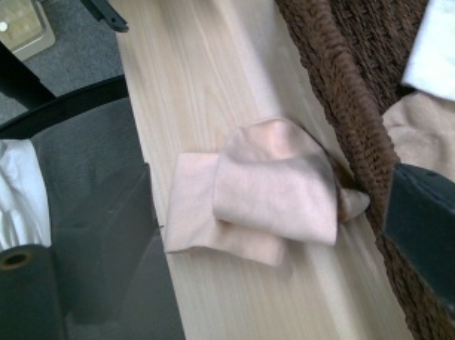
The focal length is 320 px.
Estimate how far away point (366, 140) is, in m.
0.150
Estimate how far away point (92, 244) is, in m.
0.067
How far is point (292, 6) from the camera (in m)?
0.250
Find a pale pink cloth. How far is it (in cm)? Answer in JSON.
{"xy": [260, 187], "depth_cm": 21.2}
